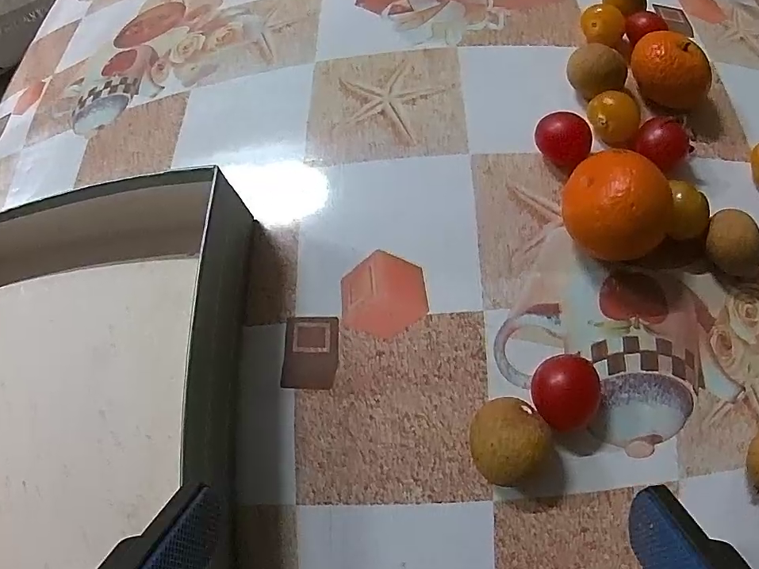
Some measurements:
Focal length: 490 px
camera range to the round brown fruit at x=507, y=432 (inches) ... 5
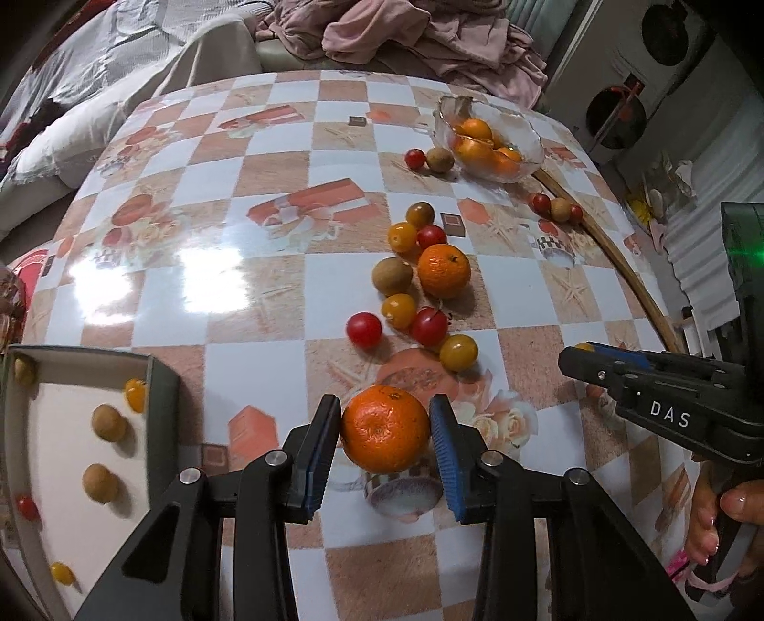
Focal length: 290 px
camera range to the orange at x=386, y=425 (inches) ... 4
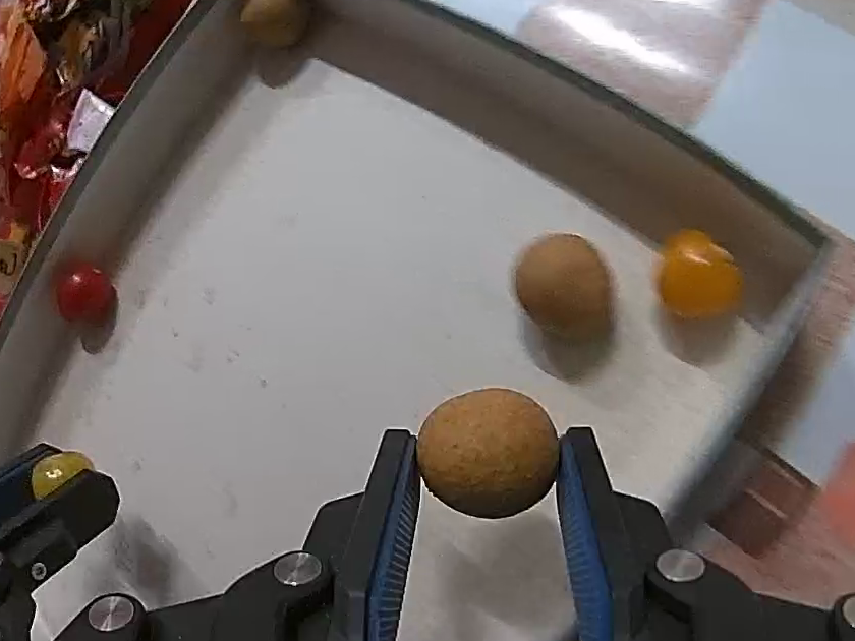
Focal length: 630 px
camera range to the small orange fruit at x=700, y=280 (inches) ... 6
